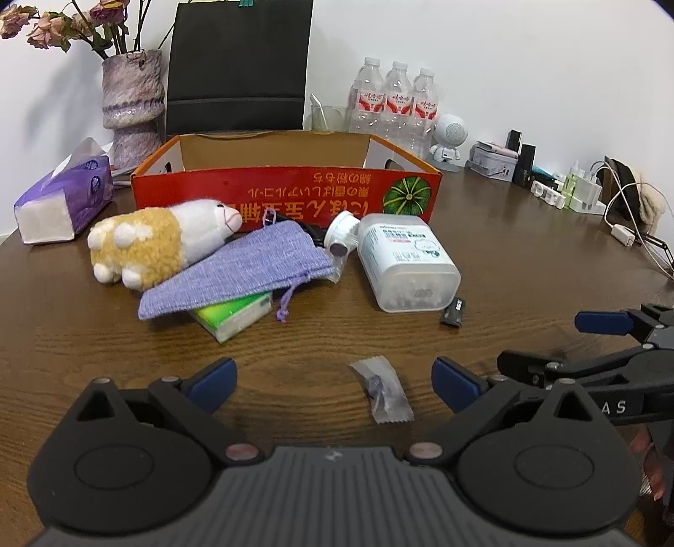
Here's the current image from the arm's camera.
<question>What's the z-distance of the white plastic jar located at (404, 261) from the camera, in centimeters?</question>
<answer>Approx. 21.6 centimeters</answer>
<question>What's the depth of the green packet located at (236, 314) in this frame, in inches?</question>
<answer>Approx. 7.5 inches</answer>
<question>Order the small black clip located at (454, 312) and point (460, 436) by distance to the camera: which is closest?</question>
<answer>Point (460, 436)</answer>
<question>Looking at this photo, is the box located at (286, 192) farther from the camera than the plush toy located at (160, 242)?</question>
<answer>Yes</answer>
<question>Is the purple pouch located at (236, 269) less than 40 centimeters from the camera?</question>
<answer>Yes</answer>
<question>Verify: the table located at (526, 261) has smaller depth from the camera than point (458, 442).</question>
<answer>No</answer>
